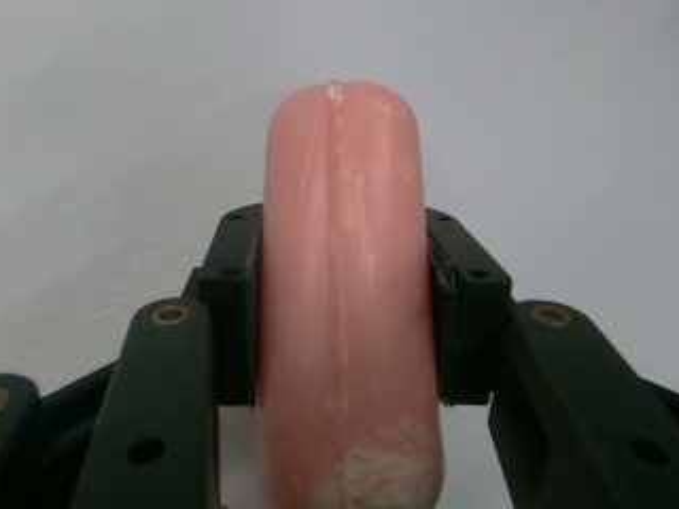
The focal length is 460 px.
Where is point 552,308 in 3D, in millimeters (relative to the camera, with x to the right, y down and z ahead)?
(36, 9, 81)

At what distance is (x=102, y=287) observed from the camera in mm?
113

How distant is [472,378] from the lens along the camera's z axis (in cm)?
8.5

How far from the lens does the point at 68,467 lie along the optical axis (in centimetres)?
6.0

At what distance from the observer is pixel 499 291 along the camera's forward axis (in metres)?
0.079

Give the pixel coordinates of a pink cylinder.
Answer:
(344, 297)

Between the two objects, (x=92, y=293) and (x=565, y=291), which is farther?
(x=565, y=291)

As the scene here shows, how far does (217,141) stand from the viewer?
0.131m

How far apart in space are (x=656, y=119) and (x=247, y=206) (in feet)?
0.501

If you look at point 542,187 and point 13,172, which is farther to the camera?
point 542,187

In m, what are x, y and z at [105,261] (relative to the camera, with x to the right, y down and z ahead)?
(-0.061, 0.002, 0.115)

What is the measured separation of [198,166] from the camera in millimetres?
128

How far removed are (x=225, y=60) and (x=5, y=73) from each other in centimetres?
6.2

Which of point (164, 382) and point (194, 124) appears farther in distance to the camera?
point (194, 124)

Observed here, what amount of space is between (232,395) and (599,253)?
0.126m

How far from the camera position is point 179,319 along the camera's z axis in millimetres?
74

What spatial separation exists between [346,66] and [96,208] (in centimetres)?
8.8

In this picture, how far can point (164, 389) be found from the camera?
59mm
